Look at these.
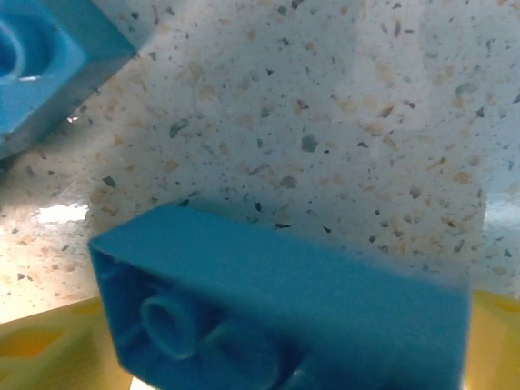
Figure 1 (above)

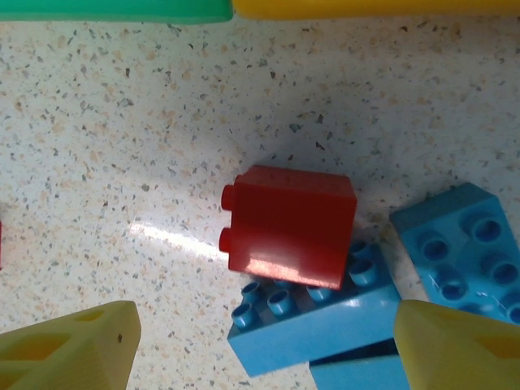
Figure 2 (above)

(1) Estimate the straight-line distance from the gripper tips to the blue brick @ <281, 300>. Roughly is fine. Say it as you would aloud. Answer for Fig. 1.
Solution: thirty-five millimetres
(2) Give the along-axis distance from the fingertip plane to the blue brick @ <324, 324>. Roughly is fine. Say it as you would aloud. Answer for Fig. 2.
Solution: ten millimetres
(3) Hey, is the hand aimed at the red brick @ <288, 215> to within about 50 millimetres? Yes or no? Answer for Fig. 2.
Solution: yes
